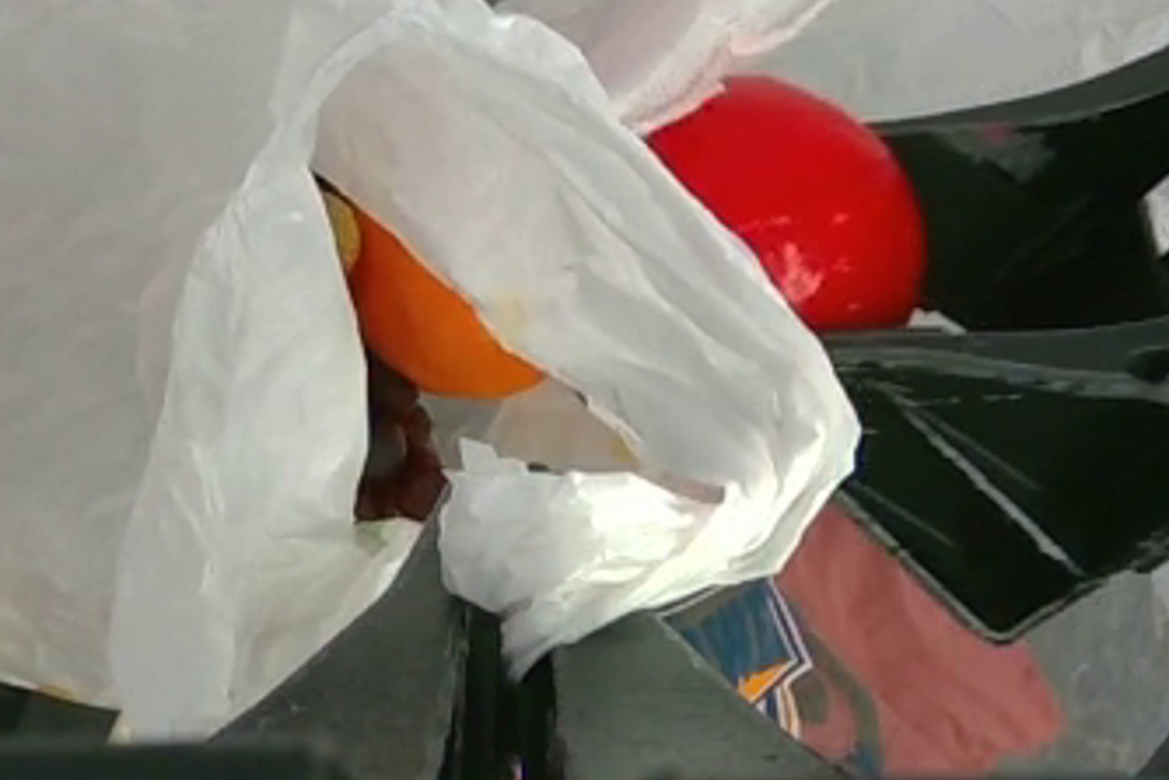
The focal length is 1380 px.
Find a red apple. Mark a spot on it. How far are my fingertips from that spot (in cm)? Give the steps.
Where the fingertips would meet: pixel (511, 499), depth ~ 14.9 cm
Red apple: pixel (782, 166), depth ~ 26.1 cm
Ahead = object depth - fingertip depth = 26.1 - 14.9 = 11.2 cm
Right of the fingertips ~ 5.0 cm
Down from the fingertips ~ -4.9 cm
Distance = sqrt(ahead**2 + right**2 + down**2) = sqrt(11.2**2 + 5.0**2 + (-4.9)**2) = 13.2 cm
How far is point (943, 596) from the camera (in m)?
0.267
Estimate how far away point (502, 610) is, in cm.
10.4
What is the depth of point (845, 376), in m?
0.250
